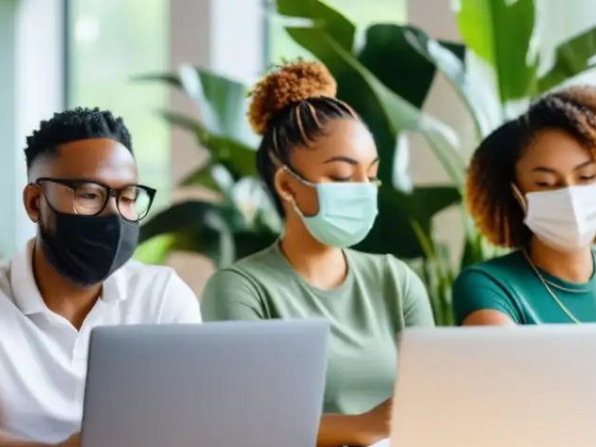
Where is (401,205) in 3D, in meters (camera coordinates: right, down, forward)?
(0.29, -0.05, 3.86)

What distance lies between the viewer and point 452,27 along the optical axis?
472 centimetres

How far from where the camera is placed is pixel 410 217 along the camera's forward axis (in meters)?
3.89

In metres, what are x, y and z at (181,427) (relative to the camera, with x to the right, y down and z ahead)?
(-0.14, 0.24, 1.64)

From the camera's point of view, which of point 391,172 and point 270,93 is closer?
point 270,93

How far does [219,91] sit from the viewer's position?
4.37 m

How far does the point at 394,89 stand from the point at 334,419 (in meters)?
2.05

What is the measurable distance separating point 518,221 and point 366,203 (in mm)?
369

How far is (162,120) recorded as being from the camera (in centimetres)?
712

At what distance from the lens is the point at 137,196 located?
217 cm

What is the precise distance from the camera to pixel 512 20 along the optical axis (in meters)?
3.70

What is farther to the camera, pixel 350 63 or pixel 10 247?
pixel 10 247

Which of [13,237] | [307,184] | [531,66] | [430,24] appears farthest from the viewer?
[13,237]

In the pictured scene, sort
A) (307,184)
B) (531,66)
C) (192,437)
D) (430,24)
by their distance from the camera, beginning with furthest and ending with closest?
(430,24)
(531,66)
(307,184)
(192,437)

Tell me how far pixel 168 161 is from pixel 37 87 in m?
1.84

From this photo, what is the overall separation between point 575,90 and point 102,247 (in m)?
1.04

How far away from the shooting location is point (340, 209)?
243cm

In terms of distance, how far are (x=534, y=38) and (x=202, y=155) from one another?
9.21 feet

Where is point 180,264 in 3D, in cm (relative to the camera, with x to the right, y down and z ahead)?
(-56, 20, 654)

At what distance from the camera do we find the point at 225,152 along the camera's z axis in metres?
4.39

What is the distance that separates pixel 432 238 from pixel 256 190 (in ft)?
2.67

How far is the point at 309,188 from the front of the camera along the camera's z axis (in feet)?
8.04

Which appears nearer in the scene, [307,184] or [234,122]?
[307,184]
